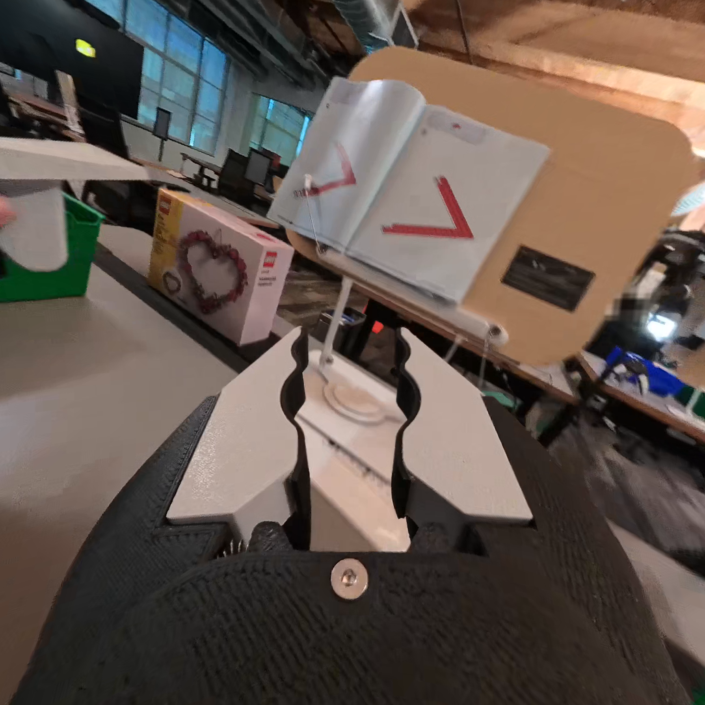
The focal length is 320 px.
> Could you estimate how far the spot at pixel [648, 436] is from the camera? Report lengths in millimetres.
1281
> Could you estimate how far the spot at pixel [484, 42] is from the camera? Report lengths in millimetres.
3602
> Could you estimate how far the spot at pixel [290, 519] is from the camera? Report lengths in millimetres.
234
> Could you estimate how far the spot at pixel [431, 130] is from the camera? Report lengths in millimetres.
318
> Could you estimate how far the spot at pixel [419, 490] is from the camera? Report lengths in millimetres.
69
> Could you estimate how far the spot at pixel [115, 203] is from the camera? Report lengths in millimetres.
2029
